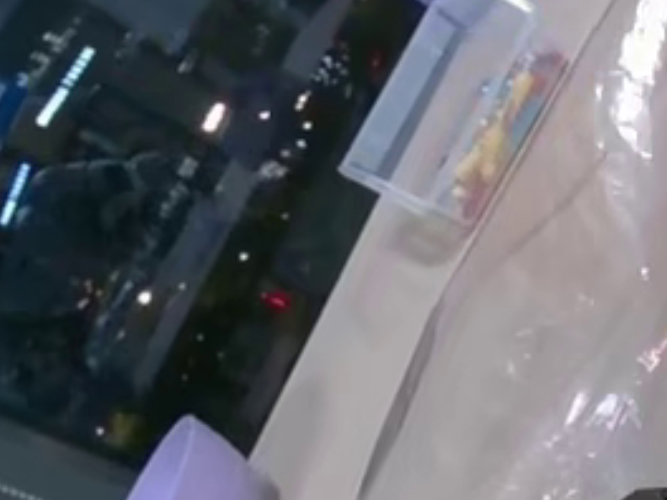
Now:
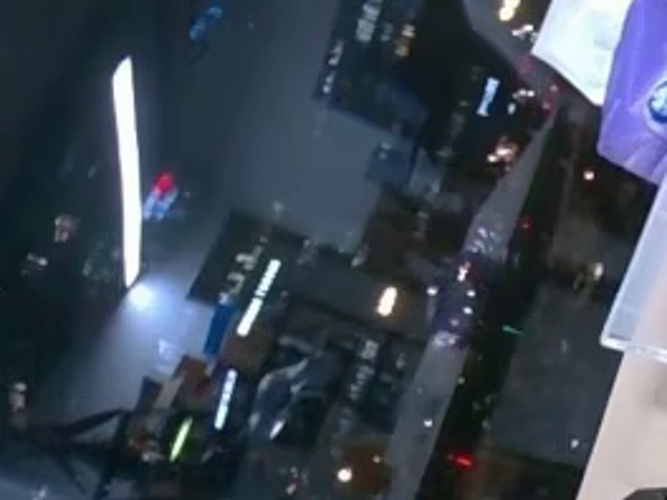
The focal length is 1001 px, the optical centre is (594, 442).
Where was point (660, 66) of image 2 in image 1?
out of view
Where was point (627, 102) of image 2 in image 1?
out of view
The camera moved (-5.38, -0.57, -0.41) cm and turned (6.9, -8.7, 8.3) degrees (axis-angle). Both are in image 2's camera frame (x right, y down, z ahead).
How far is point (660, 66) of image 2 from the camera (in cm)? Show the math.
Same point in image 1: out of view, so can't triangulate
Depth by eye ≈ 47.6 cm
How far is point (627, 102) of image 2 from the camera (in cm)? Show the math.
Same point in image 1: out of view, so can't triangulate
Depth by eye ≈ 48.9 cm
